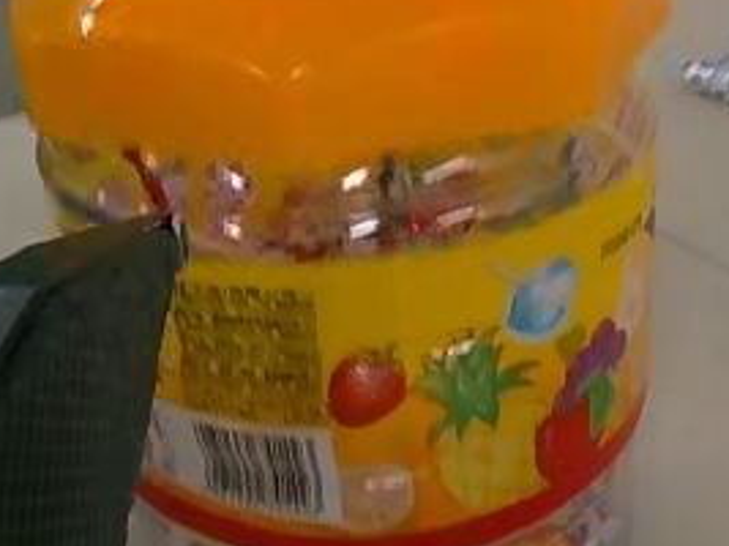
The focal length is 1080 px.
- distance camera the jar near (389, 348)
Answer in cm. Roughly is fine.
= 21
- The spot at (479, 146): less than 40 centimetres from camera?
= Yes
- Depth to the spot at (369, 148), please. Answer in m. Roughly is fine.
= 0.19
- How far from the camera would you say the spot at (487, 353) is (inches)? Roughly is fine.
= 9
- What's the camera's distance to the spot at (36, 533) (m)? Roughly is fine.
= 0.07
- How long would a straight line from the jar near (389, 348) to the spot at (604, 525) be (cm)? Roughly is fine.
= 9
